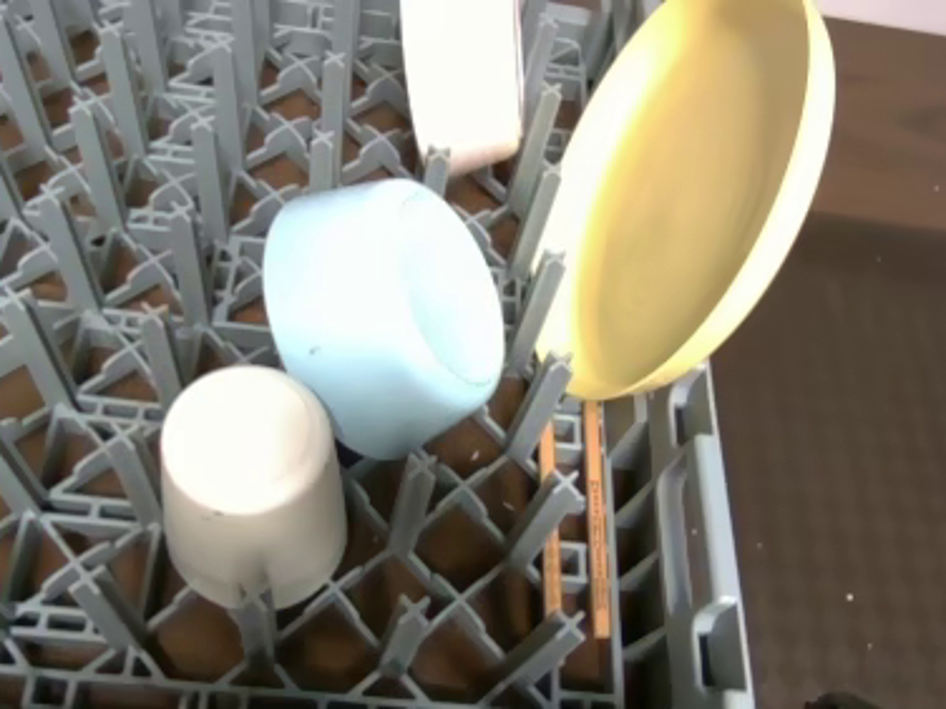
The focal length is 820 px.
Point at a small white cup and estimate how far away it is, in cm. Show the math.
Position in the image: (257, 526)
Edge pixels: (254, 368), (254, 592)
Apparent size = 592 - 368 = 224 px
Real size ≈ 8.1 cm
Depth = focal length * real size / apparent size = 820 * 8.1 / 224 = 29.7 cm
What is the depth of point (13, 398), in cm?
38.7
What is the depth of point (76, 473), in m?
0.357
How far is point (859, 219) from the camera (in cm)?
50.3
